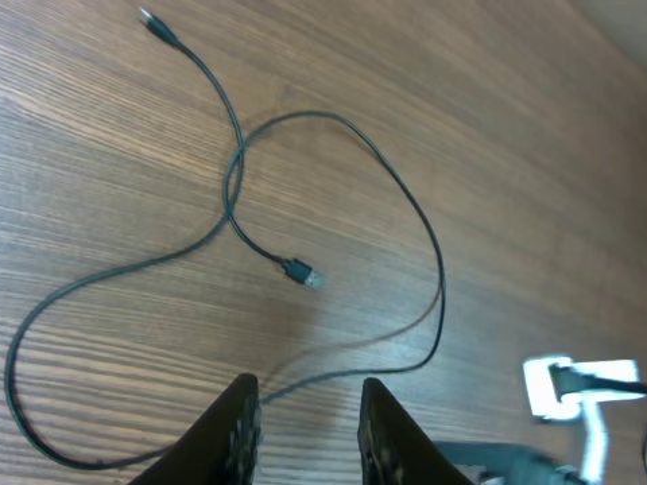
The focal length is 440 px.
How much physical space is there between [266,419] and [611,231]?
20.02 inches

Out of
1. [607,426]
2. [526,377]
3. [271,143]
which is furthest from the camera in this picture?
[607,426]

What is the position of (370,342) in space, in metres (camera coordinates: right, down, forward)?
(0.040, 0.087, 0.380)

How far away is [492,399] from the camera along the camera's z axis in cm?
45.3

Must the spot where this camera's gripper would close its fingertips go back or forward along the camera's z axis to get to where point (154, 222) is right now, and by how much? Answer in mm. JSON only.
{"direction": "forward", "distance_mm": 201}

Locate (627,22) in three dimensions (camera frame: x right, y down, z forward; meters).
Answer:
(0.398, -0.289, 0.576)

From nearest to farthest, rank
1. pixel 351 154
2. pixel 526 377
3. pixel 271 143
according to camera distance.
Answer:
1. pixel 271 143
2. pixel 351 154
3. pixel 526 377

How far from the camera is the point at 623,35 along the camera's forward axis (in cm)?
59.5

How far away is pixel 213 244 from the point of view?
0.316 meters

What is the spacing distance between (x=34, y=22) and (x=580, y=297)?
597 mm

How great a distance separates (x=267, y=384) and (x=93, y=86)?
0.241 metres

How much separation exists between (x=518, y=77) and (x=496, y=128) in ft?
0.248

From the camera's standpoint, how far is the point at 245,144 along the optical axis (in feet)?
1.086

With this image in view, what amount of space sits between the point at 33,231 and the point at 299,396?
221mm

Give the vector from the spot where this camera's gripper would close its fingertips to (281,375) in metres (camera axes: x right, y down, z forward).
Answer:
(-0.030, 0.069, 0.243)

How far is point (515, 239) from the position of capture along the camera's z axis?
480mm

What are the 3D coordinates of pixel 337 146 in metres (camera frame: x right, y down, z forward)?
(0.012, -0.082, 0.372)

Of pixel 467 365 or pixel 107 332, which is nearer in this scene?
pixel 107 332

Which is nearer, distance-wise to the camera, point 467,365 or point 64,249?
point 64,249

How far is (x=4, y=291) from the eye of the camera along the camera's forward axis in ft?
0.829

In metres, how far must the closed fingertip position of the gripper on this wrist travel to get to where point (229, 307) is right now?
0.235

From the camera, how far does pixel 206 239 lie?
1.025 ft

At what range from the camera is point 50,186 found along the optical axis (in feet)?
0.875

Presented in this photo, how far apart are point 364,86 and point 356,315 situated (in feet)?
0.660

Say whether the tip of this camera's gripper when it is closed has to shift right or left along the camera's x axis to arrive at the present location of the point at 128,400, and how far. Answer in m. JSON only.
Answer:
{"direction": "left", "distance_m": 0.126}

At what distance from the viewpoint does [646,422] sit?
598 mm

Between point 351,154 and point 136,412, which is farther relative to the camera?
point 351,154
